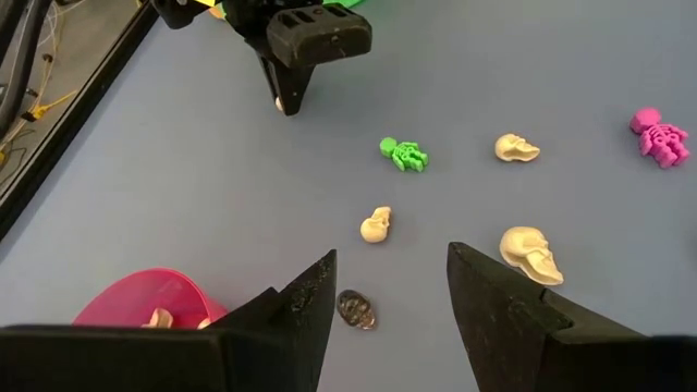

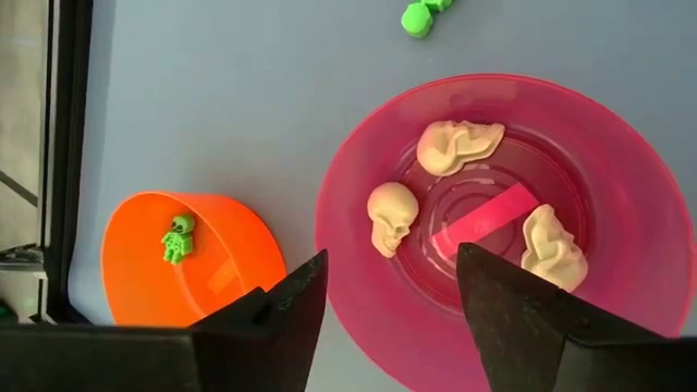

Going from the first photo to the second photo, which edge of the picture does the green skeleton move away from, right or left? right
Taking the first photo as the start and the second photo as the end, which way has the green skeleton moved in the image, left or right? left
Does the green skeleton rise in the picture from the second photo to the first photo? yes
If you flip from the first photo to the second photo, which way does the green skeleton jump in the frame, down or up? down
